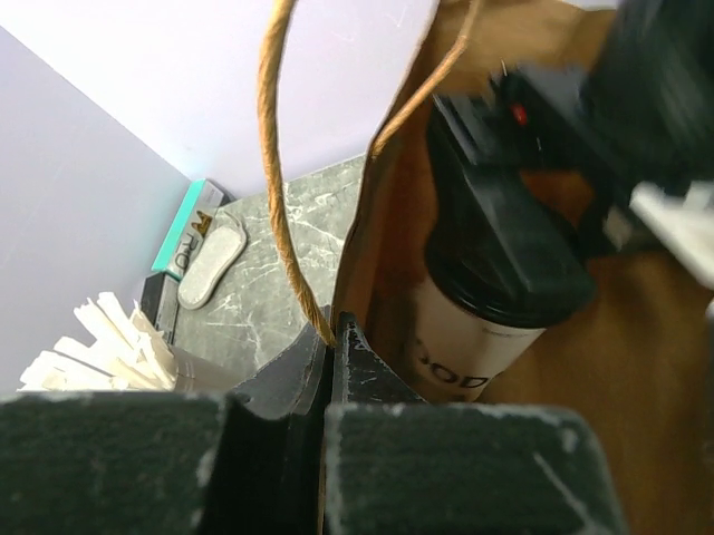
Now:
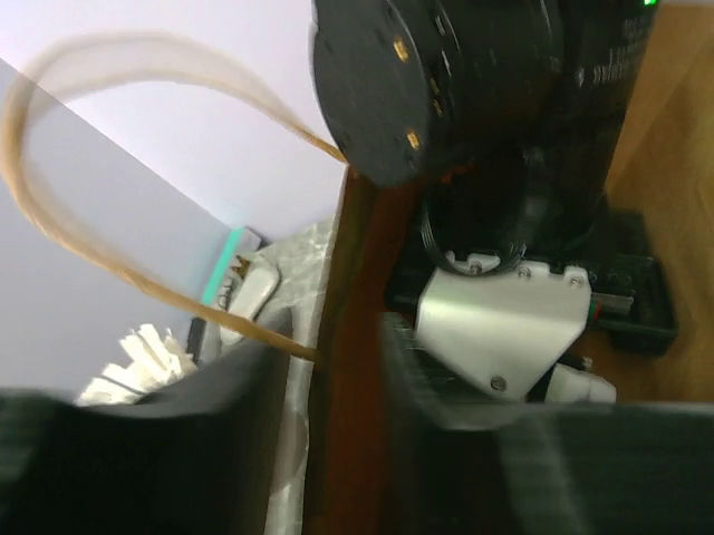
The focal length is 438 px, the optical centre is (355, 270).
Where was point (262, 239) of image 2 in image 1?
[225, 194]
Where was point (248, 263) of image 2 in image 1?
[209, 219]
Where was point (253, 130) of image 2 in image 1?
[225, 73]
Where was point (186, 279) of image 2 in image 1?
[140, 234]
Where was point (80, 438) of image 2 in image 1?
on the gripper
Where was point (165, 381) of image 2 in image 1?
[133, 361]
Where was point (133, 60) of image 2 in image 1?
out of view
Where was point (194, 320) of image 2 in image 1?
[148, 279]
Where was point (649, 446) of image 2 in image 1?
on the gripper
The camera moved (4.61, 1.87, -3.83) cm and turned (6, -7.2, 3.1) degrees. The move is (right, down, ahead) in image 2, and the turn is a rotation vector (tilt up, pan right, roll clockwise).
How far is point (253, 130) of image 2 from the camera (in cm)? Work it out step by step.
Match in image 1: (225, 73)
Lens distortion: small
Corrected for the turn = (225, 73) rotated by (-6, 7.2, -3.1) degrees = (278, 136)
Shift in x = 278 - 253 = 25 px
Pixels from centre = 278 - 355 = -77 px
Depth = (focal length · move right - pixels from centre · move ahead) / shift = (438 · 4.61 - (-77) · (-3.83)) / 25 = (2019.18 - 294.91) / 25 = 1724.27 / 25 = 69.0 cm
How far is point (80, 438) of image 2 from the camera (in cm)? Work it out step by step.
Match in image 1: it moves with the camera, so can't triangulate
Depth by eye ≈ 4.1 cm
